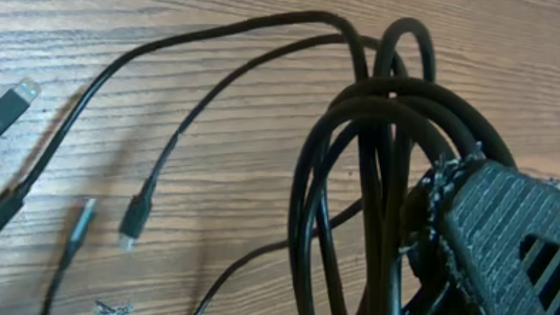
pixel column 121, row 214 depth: 30 cm.
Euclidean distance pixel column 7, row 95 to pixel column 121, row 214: 10 cm.
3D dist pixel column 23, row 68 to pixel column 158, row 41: 9 cm.
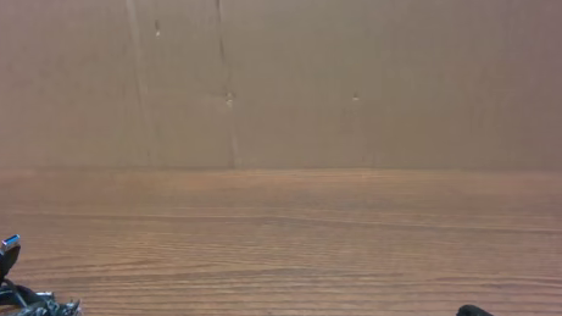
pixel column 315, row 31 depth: 56 cm.
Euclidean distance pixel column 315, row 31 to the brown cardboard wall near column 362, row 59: 8 cm.
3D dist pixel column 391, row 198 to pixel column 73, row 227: 42 cm.
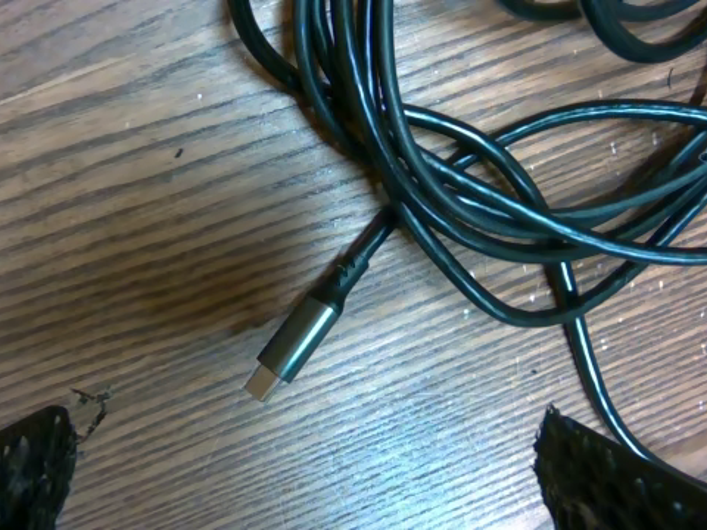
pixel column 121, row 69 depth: 11 cm.
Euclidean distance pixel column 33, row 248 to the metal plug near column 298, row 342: 7 cm.
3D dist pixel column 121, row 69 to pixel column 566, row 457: 13 cm.
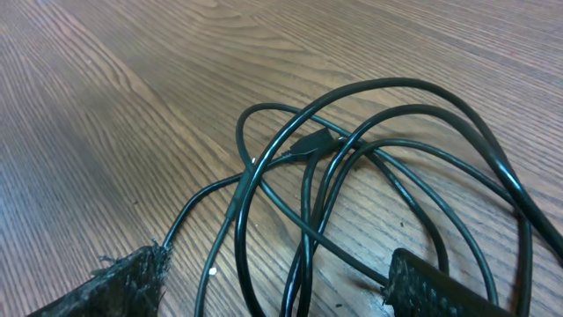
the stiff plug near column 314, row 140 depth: 19 cm.
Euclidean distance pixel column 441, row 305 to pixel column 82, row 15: 44 cm.
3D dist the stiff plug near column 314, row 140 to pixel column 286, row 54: 11 cm.
